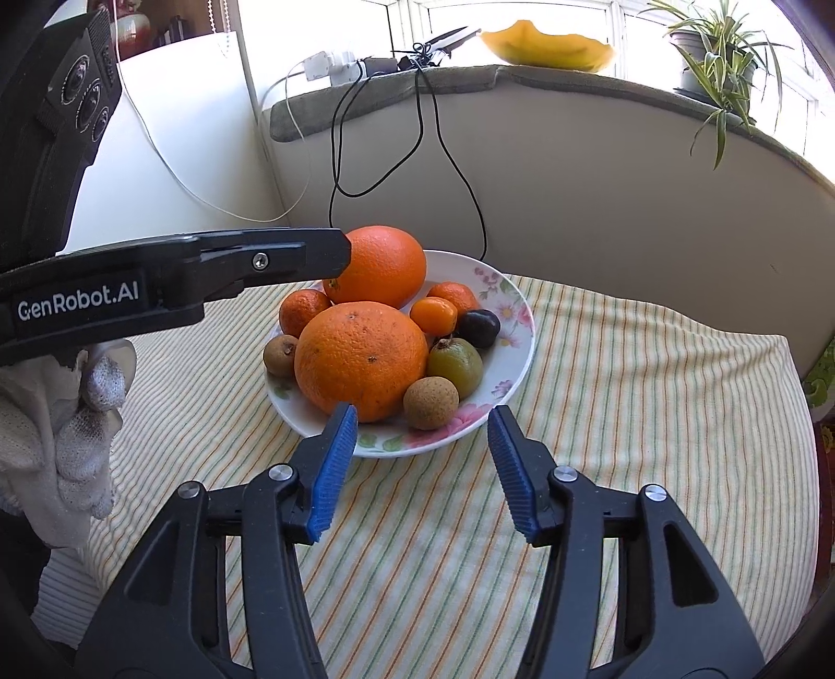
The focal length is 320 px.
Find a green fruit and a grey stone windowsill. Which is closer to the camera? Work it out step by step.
Green fruit: pixel (453, 359), depth ≈ 16.6 cm
Grey stone windowsill: pixel (314, 107), depth ≈ 40.6 cm
Depths: 16.6 < 40.6
Closer: green fruit
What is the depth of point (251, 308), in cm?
29.1
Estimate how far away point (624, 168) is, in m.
0.30
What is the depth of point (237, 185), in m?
0.48
